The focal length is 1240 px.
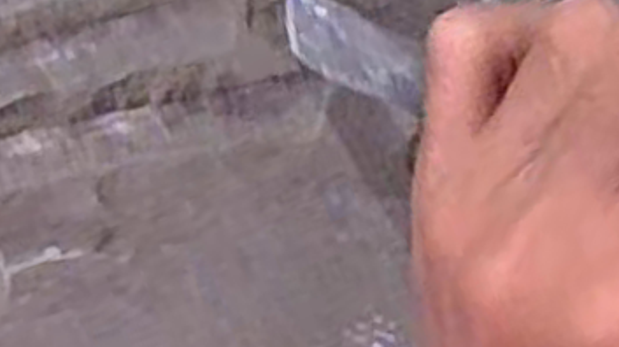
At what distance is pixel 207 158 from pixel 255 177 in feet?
0.051

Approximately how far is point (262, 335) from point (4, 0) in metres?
0.137

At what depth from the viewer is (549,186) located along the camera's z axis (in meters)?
0.223

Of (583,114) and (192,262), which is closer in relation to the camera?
(583,114)

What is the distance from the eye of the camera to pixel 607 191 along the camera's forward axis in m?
0.216

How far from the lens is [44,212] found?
1.277 ft

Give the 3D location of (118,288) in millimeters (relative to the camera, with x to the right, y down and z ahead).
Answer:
(-61, 37, 401)

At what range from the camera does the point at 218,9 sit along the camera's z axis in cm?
35.2

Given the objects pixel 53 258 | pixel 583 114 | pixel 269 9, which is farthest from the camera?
pixel 53 258

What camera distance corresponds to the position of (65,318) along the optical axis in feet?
1.338

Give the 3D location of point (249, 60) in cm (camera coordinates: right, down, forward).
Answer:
(-1.7, -3.3, 35.9)

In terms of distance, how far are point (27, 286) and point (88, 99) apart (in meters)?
0.072

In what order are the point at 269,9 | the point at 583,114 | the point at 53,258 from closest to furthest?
1. the point at 583,114
2. the point at 269,9
3. the point at 53,258

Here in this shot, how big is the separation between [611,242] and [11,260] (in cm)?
23.9

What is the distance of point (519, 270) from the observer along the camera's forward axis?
0.217 meters

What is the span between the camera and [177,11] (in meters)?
0.354

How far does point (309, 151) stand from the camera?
374 mm

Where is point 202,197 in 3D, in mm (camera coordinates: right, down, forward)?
(-33, 7, 386)

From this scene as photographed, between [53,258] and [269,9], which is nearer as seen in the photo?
[269,9]

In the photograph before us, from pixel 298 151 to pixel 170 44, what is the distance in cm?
5.0

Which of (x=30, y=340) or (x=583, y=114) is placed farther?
(x=30, y=340)

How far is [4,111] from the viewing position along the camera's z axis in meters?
0.373

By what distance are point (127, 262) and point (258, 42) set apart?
0.292 ft
